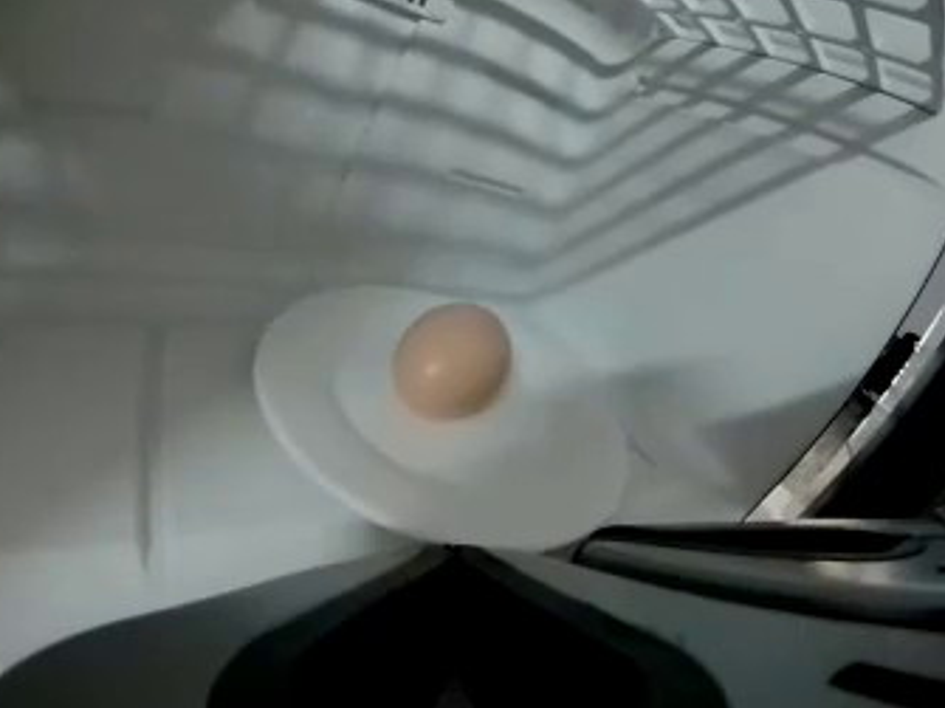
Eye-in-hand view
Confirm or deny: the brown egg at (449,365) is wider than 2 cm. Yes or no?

Yes.

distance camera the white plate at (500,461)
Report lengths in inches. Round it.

That's 6 in.

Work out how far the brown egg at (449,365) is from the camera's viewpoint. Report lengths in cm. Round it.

Somewhere near 14 cm.

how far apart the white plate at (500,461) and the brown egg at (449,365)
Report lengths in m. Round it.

I'd say 0.04 m.

